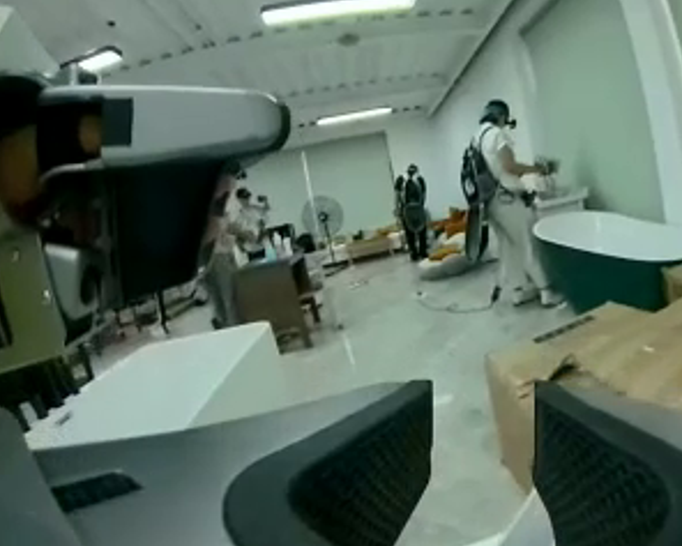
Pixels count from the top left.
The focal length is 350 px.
Q: Depth order question: does point 213,74 come after point 263,332 going away from the camera?
A: yes
Q: What's the distance from my viewpoint to point 434,70 (metres)?
A: around 4.20 metres
Q: Looking at this photo, what's the depth of point 328,385 (metres)?
A: around 2.24 metres
Q: depth from camera for point 579,325
Give it in metres.
A: around 0.96 metres
Q: How far is point 653,162 from me, looking through this camera (metres)?
A: around 1.51 metres
Q: how far away is point 489,427 from the camera in this shot
Give it in metres.
A: around 1.34 metres
